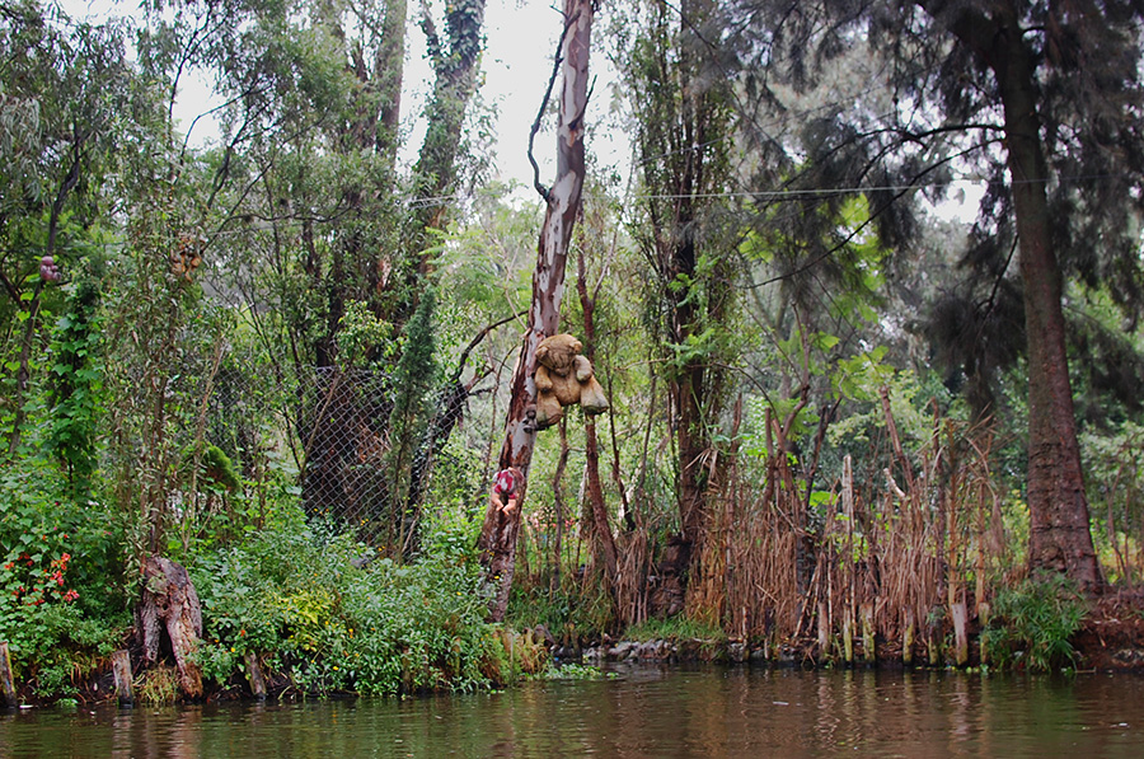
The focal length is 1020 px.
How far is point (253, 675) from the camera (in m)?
6.434
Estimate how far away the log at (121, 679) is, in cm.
613.3
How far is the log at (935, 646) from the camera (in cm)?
912.5
